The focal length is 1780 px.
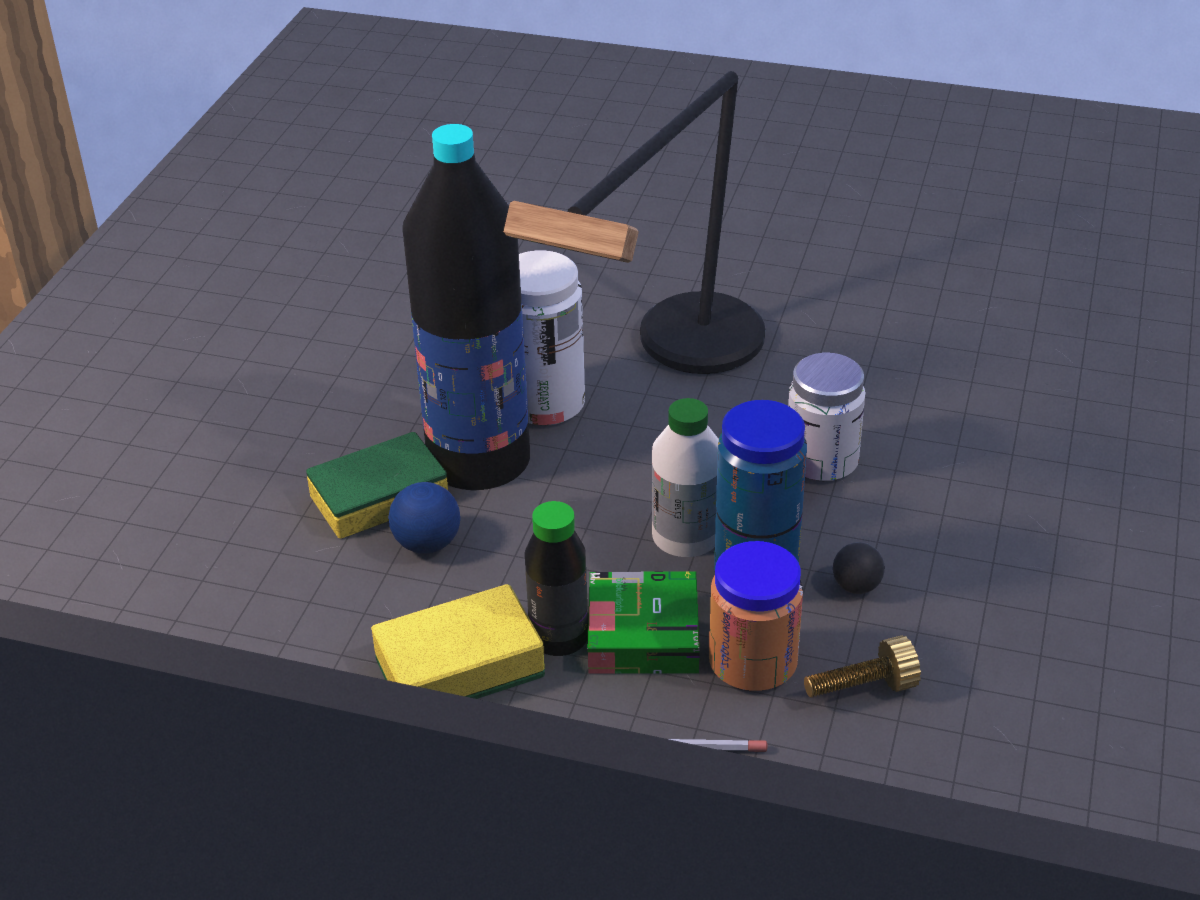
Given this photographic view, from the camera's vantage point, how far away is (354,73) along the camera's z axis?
2.049 m

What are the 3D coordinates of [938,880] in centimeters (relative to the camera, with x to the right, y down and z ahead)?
(12.7, 16.2, 67.1)

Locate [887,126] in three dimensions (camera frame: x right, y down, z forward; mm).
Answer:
(312, -351, 1933)

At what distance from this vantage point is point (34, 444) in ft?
5.052

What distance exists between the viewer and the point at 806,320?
5.443 feet

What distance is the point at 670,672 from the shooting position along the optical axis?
1317 mm

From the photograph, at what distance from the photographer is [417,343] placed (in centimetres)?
141.5

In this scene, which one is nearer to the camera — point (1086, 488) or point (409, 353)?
point (1086, 488)

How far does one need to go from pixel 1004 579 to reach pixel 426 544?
17.80 inches

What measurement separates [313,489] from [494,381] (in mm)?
179

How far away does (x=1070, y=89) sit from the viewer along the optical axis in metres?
3.488

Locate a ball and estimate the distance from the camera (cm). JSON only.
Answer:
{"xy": [858, 568], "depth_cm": 135.3}

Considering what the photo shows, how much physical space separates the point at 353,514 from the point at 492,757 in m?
0.747

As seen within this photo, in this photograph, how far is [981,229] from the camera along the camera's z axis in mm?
1772

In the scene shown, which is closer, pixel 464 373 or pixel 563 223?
pixel 563 223

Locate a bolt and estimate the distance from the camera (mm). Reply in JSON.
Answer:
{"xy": [887, 666], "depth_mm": 1287}

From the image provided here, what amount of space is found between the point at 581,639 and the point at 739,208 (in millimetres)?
633

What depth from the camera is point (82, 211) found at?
2.347 meters

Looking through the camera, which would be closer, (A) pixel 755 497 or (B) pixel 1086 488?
(A) pixel 755 497
